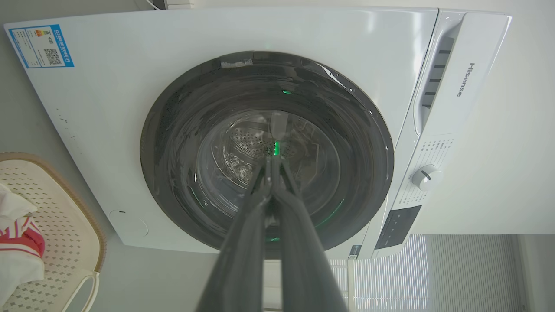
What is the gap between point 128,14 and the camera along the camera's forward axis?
0.319m

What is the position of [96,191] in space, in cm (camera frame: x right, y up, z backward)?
(-46.7, -11.5, -53.4)

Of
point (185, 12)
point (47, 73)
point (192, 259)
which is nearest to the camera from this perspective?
point (185, 12)

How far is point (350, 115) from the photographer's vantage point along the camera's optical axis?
1.149 feet

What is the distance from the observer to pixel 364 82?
341 millimetres

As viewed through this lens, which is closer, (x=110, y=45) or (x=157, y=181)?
(x=110, y=45)

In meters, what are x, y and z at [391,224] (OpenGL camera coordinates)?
(0.309, -0.207, -0.564)

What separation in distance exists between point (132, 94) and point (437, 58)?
0.525 m

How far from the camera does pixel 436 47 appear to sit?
0.318 meters

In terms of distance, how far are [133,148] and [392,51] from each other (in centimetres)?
51.8

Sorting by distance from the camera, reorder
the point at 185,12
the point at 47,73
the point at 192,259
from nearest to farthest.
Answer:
the point at 185,12, the point at 47,73, the point at 192,259

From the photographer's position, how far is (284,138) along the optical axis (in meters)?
0.448

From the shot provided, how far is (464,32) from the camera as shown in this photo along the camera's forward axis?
30.5 centimetres

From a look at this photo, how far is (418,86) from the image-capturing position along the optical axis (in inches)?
13.85

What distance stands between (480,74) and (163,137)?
22.16 inches

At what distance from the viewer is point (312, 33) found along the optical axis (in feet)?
1.016

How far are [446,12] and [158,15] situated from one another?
42.2 cm

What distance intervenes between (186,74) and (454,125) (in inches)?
19.32

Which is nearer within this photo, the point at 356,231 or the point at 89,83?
the point at 89,83

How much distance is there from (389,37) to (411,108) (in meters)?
0.135

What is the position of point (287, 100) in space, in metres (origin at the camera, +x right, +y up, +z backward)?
(0.018, 0.079, -0.355)

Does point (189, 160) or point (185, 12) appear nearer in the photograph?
point (185, 12)

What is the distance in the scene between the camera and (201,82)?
33.4 centimetres
